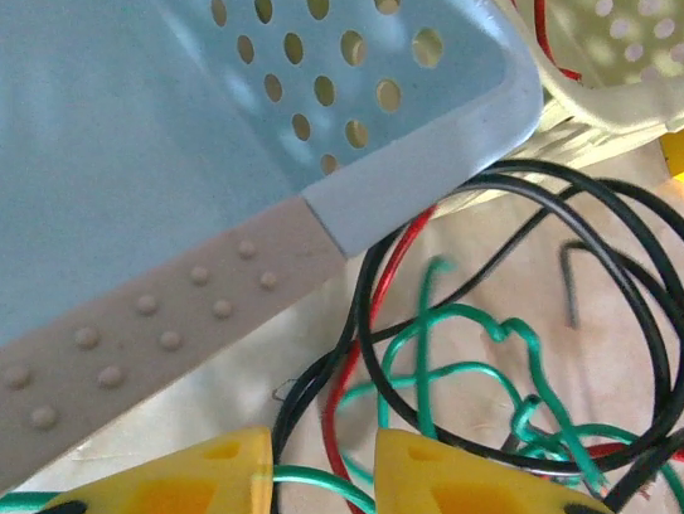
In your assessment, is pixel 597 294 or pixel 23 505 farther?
pixel 597 294

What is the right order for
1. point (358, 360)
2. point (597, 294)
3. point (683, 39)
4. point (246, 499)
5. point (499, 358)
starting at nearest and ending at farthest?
point (246, 499) < point (358, 360) < point (499, 358) < point (597, 294) < point (683, 39)

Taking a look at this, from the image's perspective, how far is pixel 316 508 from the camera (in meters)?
0.13

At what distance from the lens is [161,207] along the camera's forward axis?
143 millimetres

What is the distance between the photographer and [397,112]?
4.79 inches

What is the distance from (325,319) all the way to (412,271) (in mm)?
39

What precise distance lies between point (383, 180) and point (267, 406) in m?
0.09

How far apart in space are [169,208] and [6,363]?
0.11 m

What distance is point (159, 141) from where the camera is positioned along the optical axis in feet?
0.49

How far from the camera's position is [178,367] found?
0.05 meters

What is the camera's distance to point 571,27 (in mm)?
293

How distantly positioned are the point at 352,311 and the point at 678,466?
148 mm

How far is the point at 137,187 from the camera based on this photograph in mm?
142

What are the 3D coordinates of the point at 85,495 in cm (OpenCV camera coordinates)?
(-3.4, 3.2, 6.3)

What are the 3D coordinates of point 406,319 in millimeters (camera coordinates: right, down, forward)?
(21, 21, 166)

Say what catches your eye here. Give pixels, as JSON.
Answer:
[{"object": "green cable", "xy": [454, 369]}]

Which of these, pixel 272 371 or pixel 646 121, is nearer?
pixel 646 121

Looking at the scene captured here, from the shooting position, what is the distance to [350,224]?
0.210 ft
